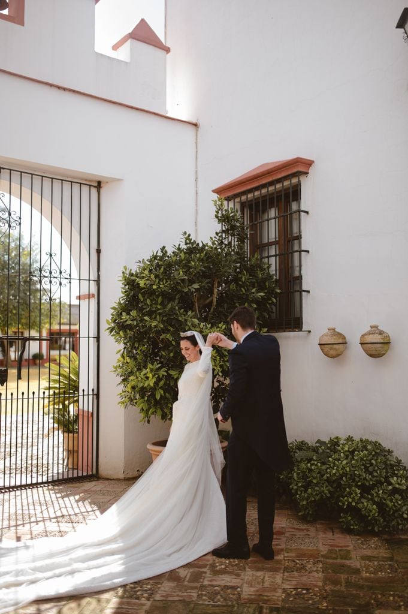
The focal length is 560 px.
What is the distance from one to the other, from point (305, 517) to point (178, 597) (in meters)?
1.77

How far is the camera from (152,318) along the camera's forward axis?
18.4ft

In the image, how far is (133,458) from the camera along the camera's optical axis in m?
6.73

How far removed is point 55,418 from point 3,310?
1271cm

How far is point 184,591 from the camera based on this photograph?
3.54 m

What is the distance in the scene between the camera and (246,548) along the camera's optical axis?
13.4ft

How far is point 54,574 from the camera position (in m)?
3.61

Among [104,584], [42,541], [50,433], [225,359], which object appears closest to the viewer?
[104,584]

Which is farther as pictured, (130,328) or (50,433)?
(50,433)

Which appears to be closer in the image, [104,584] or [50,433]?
[104,584]

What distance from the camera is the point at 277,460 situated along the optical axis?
4.05 meters

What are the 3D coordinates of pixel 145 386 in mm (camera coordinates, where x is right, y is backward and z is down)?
(-574, -5562, 783)

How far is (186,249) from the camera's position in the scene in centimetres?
597

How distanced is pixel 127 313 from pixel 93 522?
2.20m

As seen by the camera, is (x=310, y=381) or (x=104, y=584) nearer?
(x=104, y=584)

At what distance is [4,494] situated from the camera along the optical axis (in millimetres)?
6137

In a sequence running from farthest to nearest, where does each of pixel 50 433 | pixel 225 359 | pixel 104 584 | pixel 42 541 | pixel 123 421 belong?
pixel 50 433 → pixel 123 421 → pixel 225 359 → pixel 42 541 → pixel 104 584

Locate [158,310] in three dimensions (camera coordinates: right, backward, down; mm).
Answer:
(-451, -5578, 33)

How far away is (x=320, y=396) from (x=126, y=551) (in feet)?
8.24

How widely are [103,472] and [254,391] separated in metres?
3.41

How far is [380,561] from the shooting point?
3934mm

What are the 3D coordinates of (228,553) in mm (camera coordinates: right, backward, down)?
(178, -4078, 1780)

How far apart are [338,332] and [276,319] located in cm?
98
